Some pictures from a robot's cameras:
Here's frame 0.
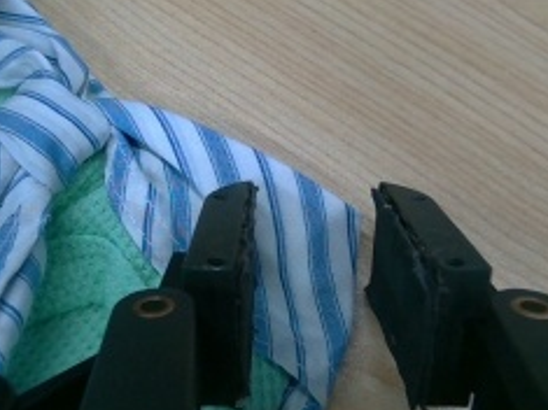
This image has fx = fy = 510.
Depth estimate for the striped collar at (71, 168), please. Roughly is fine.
0.11 metres
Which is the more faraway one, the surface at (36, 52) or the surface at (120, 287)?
the surface at (36, 52)
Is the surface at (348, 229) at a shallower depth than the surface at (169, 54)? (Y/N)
Y
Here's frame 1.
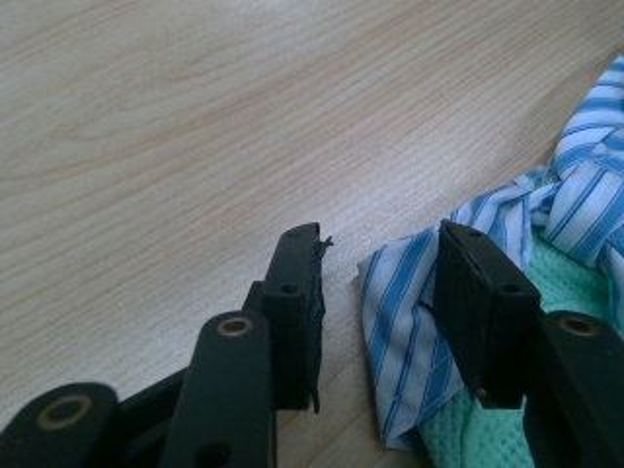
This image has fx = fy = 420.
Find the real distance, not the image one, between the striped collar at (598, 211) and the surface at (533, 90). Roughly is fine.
0.05 metres
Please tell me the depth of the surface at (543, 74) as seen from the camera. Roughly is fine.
0.14 metres
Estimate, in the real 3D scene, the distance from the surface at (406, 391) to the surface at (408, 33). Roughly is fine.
0.12 metres
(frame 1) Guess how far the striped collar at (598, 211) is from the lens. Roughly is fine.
0.11 metres
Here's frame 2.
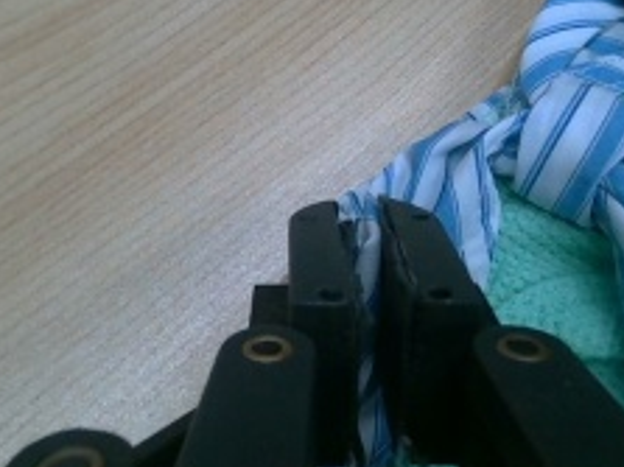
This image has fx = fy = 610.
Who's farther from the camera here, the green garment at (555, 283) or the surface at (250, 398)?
the green garment at (555, 283)
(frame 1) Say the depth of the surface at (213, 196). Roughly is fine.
0.12 metres
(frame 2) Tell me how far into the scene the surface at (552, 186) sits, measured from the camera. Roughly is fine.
0.09 metres
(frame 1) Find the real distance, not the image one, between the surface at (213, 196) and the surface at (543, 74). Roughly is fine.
0.12 metres
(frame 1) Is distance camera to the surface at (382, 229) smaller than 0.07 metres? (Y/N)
N
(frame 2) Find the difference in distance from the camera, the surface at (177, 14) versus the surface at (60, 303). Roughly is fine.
0.02 metres
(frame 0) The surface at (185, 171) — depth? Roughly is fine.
0.11 metres
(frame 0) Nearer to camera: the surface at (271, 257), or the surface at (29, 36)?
the surface at (271, 257)
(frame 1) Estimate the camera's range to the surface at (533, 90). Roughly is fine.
0.14 metres
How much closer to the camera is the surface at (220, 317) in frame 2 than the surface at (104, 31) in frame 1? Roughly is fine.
0.03 metres
